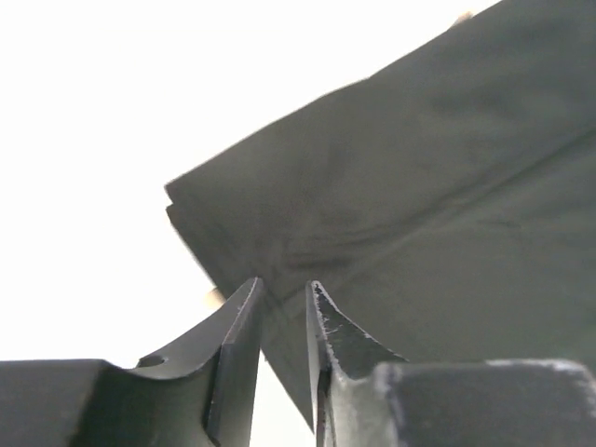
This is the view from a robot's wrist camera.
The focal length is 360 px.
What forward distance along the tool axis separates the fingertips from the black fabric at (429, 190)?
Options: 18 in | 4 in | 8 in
4 in
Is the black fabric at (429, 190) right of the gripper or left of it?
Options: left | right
right
